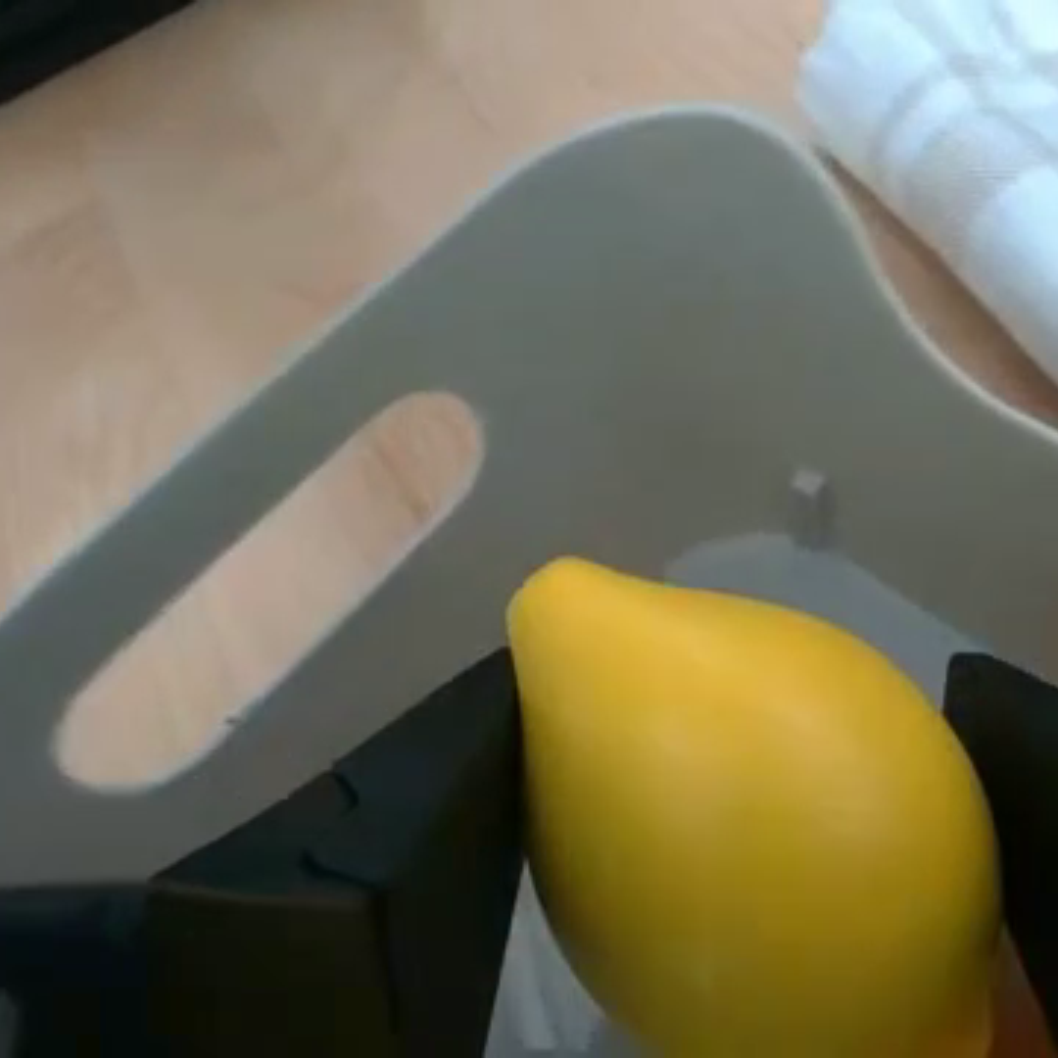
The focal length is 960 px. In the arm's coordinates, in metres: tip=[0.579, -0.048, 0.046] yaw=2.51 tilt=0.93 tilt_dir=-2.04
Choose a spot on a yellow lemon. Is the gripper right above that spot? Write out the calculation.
Yellow lemon: pixel (736, 794)
Going straight down, the gripper lands at: (760, 705)
Offset right in the picture ~ 0.001 m
Offset up in the picture ~ -0.019 m
Picture right, in the arm's axes = (cos(yaw), sin(yaw)) = (cos(2.51), sin(2.51)) = (-0.807, 0.590)
Picture up, in the arm's axes = (-sin(yaw), cos(yaw)) = (-0.590, -0.807)
Move = offset right * picture right + offset up * picture up = 0.001 * (-0.807, 0.590) + (-0.019) * (-0.590, -0.807) = (0.010, 0.016) m
Goal = tip + move = (0.579, -0.048) + (0.010, 0.016) = (0.589, -0.032) m
Distance to move = sqrt(0.010**2 + 0.016**2) = 0.019 m
Lined up (within 0.02 m)? 0.019 < 0.02, so yes
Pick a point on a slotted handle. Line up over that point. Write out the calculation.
Slotted handle: pixel (268, 589)
Going straight down, the gripper lands at: (760, 705)
Offset right in the picture ~ -0.090 m
Offset up in the picture ~ 0.040 m
Picture right, in the arm's axes = (cos(yaw), sin(yaw)) = (cos(2.51), sin(2.51)) = (-0.807, 0.590)
Picture up, in the arm's axes = (-sin(yaw), cos(yaw)) = (-0.590, -0.807)
Move = offset right * picture right + offset up * picture up = -0.090 * (-0.807, 0.590) + 0.040 * (-0.590, -0.807) = (0.049, -0.085) m
Goal = tip + move = (0.579, -0.048) + (0.049, -0.085) = (0.628, -0.133) m
Distance to move = sqrt(0.049**2 + (-0.085)**2) = 0.098 m
Already lined up (within 0.02 m)? 0.098 >= 0.02, so no
